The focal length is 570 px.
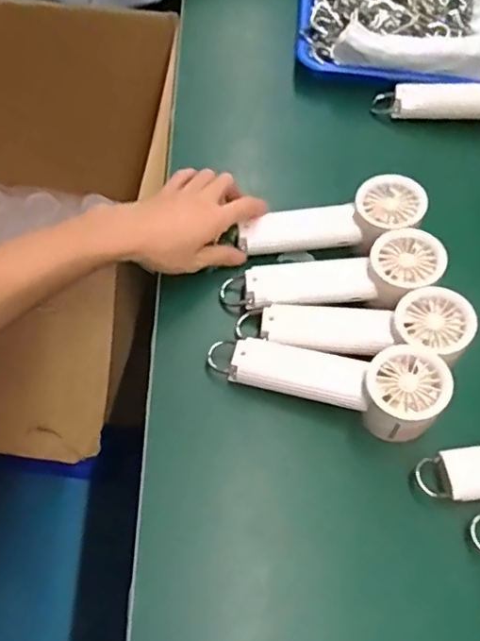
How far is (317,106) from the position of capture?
0.758 m

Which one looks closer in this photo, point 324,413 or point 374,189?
point 324,413

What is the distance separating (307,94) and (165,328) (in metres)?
0.398

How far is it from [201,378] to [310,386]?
0.321 ft

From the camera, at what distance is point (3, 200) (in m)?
1.086

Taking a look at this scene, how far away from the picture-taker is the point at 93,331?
0.583 m

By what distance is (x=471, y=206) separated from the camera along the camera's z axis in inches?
26.93

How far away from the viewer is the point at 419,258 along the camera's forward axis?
20.98 inches

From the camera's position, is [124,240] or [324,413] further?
[324,413]

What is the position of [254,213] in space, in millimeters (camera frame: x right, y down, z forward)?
(12, -100, 572)

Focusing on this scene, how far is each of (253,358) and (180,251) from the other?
113 mm

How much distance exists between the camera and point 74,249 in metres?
0.435

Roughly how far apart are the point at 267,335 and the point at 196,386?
0.078 meters

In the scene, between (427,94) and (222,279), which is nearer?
(222,279)

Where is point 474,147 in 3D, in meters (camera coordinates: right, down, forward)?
(0.271, -0.196, 0.722)

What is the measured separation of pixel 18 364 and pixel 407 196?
1.375 ft

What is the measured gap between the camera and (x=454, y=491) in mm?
455

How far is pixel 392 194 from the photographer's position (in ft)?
1.874

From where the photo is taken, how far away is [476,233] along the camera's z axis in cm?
66.6

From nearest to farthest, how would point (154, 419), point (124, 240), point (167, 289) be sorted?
point (124, 240) < point (154, 419) < point (167, 289)

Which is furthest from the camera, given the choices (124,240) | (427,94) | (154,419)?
(427,94)

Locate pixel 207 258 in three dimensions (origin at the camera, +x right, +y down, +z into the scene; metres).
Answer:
(-0.032, -0.055, 0.543)

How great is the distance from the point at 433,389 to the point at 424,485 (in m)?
0.083
